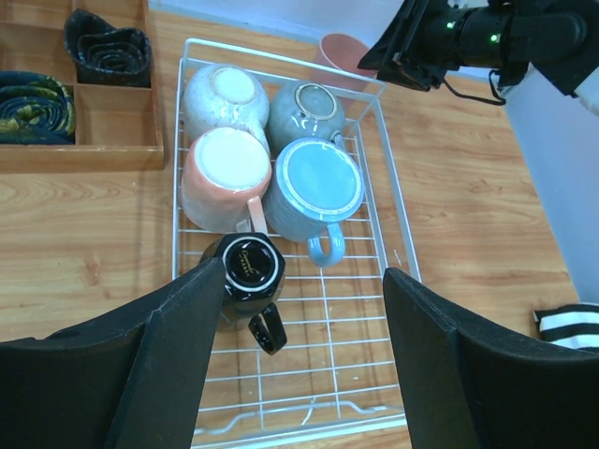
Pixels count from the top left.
Q: How far do the fingertips need to slide left or right to match up with the dish rack located at (348, 318)? Measure in mm. Just the number. Count right as positive.
A: 55
Q: Compute the distance from the fingertips to the black mug located at (248, 271). Measure in mm. Just the number.
A: 152
Q: By how much should the gripper move forward to bring its tips level with the dish rack located at (348, 318)? Measure in mm. Just the number.
A: 138
